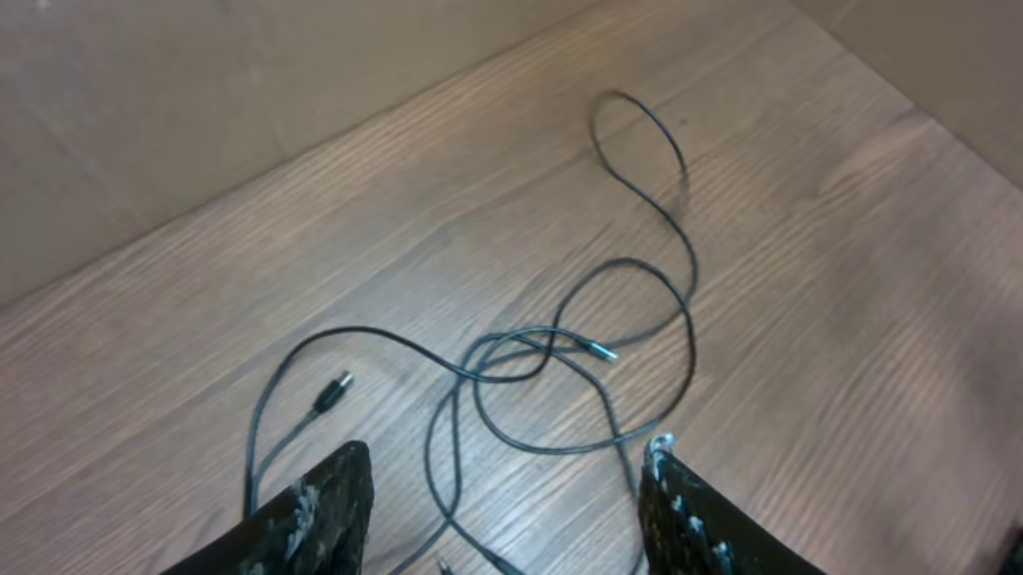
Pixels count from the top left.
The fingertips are 37.4 cm off the table.
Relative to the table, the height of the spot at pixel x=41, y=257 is 3.1 cm.
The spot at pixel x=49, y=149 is 12.4 cm above the table.
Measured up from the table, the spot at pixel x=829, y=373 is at 0.0 cm.
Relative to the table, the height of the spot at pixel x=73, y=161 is 10.7 cm.
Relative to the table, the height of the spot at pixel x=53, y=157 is 11.7 cm.
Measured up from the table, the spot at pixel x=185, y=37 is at 16.7 cm.
